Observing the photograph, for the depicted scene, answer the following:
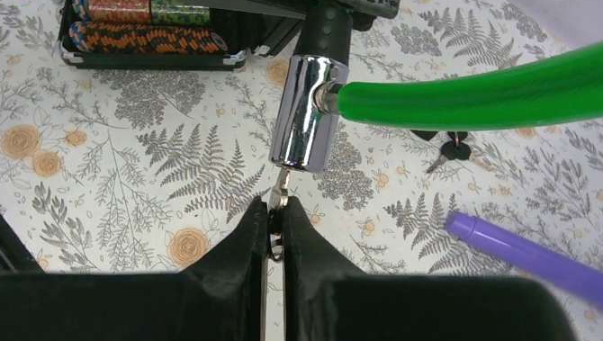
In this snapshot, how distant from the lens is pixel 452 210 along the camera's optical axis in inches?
17.99

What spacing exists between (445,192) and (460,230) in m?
0.06

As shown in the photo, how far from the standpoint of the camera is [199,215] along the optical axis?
0.40 metres

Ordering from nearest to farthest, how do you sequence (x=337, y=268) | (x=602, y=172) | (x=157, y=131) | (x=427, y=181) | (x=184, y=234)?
(x=337, y=268) → (x=184, y=234) → (x=157, y=131) → (x=427, y=181) → (x=602, y=172)

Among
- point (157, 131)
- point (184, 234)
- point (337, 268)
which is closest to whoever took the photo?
point (337, 268)

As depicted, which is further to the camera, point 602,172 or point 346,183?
point 602,172

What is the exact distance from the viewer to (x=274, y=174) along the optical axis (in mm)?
432

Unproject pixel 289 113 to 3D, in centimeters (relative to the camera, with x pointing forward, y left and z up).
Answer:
(13.3, 0.4, 1.9)

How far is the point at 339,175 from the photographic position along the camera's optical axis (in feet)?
1.46

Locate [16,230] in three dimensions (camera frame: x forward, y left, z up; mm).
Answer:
(362, 278, -59)

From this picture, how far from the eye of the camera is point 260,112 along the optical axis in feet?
1.50

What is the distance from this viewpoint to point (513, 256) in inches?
16.60

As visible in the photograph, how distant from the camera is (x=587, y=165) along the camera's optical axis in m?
0.52

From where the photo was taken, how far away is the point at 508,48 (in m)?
0.57

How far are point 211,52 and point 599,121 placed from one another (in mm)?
522

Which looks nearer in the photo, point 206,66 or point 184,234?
point 184,234

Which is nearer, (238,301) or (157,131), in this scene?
(238,301)

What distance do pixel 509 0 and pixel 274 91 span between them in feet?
1.36

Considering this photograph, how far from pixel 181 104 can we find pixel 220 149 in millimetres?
73

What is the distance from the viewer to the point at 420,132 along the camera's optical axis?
47.6cm

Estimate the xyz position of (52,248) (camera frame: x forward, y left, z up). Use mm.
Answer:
(363, 242, -76)

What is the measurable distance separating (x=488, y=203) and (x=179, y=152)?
0.36 m

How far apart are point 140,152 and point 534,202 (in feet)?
1.51
